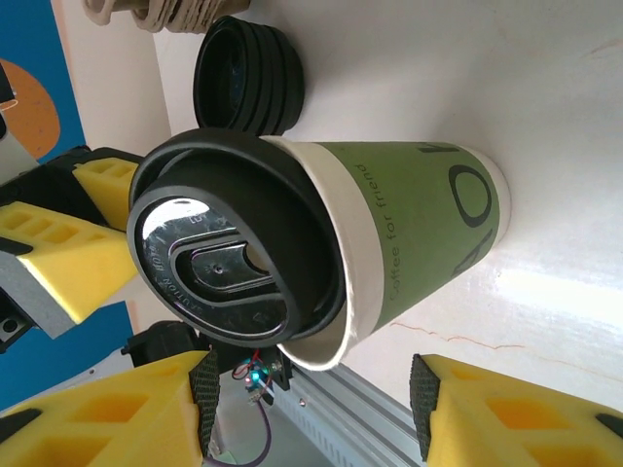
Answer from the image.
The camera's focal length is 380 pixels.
Operator: Camera distance of the cup at x=419, y=209?
Robot: around 12.9cm
Operator: Hey, is the hand aimed at the cup at x=419, y=209 to within about 2.4cm?
Robot: no
